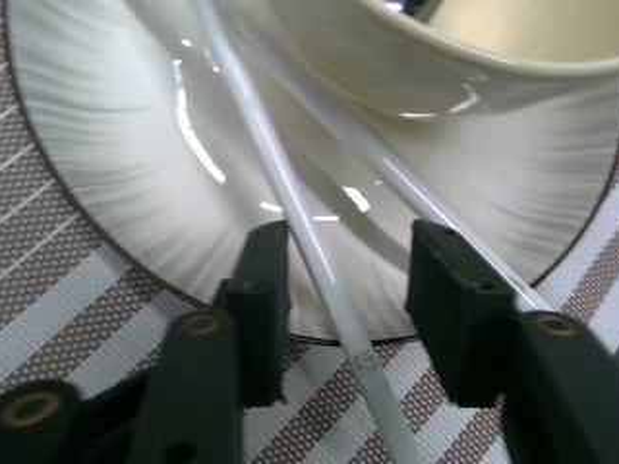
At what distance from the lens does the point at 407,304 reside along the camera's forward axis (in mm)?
101

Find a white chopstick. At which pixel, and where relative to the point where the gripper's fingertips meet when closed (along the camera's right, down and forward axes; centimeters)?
(291, 194), offset (-1.4, -1.5, -1.1)

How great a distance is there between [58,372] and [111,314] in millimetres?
21

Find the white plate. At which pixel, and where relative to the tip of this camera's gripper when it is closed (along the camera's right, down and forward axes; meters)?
(97, 165), offset (-0.066, -0.024, -0.001)

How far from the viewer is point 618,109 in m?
0.134

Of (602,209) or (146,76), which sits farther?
(602,209)

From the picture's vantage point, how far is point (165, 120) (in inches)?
5.09

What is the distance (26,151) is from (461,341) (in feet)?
0.439

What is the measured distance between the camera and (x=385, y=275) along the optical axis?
5.19 inches

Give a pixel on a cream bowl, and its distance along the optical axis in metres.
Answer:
(443, 58), 0.076 metres

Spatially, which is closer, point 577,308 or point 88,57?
point 88,57

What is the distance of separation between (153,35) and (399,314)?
0.113 metres

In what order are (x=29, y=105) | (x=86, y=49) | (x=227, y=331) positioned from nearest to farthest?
(x=227, y=331) < (x=29, y=105) < (x=86, y=49)

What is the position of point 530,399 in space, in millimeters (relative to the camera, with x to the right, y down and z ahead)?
(33, 25, 62)

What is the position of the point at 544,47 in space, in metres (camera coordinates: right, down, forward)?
(0.070, -0.055, 0.123)

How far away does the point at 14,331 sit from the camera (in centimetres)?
12.1

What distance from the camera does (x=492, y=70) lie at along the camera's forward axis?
0.249 ft

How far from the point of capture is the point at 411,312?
99 mm

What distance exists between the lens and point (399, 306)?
0.397 feet
